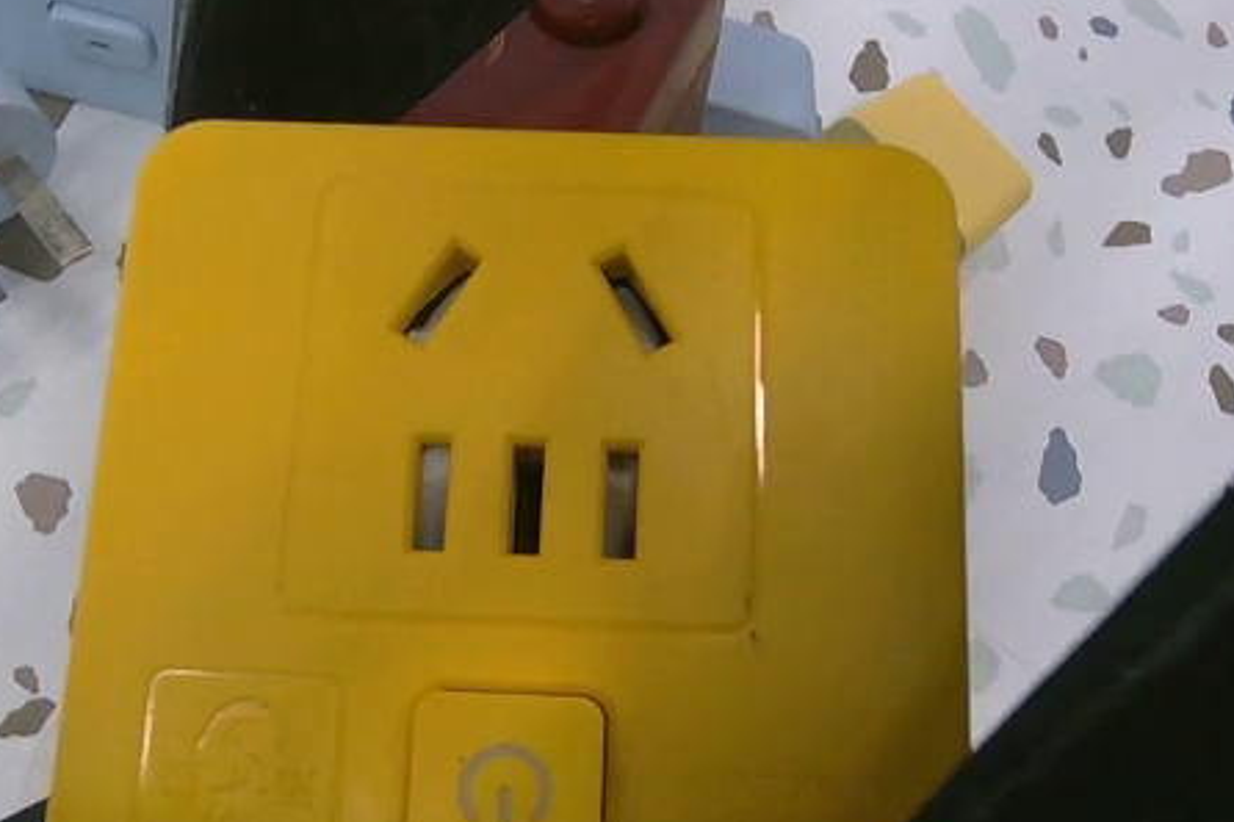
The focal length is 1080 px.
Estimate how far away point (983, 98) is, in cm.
28.7
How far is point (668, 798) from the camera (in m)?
0.067
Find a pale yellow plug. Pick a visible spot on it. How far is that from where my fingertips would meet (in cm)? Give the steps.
Where the fingertips would meet: at (558, 674), depth ≈ 14.8 cm
Pale yellow plug: at (917, 114), depth ≈ 24.1 cm
Forward = object depth - fingertip depth = 24.1 - 14.8 = 9.3 cm
Right of the fingertips ≈ 7.5 cm
Down from the fingertips ≈ -11.0 cm
Total distance = sqrt(forward^2 + right^2 + down^2) = sqrt(9.3^2 + 7.5^2 + (-11.0)^2) = 16.2 cm
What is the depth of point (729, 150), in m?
0.076
